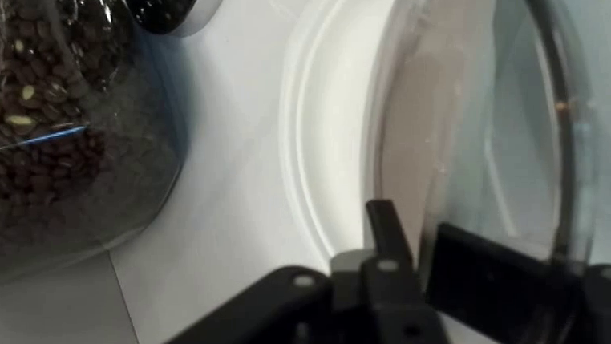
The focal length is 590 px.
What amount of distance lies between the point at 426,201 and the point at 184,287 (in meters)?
0.252

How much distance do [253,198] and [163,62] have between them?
126 millimetres

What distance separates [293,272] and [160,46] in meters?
0.293

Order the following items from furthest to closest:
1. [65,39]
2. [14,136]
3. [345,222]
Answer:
[65,39] → [14,136] → [345,222]

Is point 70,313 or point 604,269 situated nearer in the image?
point 604,269

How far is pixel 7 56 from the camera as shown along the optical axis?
291 millimetres

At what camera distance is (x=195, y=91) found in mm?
353

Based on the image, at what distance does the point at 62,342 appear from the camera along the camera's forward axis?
1.380 feet

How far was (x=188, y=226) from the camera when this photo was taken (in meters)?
0.373

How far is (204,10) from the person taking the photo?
12.86 inches

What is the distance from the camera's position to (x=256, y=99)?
0.996ft

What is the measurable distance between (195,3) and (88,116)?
0.084m

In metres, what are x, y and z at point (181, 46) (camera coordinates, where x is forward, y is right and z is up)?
(0.360, -0.076, 0.077)

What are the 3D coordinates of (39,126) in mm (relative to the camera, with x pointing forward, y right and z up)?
(290, -131, 23)

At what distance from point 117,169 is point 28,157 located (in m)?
0.050

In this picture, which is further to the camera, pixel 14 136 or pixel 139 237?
pixel 139 237

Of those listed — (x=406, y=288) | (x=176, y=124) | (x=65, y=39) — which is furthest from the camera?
(x=176, y=124)

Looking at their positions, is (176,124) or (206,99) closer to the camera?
(206,99)

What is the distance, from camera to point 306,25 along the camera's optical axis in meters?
0.267

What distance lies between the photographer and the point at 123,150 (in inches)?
12.68

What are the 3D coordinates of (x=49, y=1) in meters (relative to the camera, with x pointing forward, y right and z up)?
(0.321, -0.139, 0.093)

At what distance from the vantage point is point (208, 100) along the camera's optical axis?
343 mm

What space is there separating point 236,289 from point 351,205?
11.3 centimetres
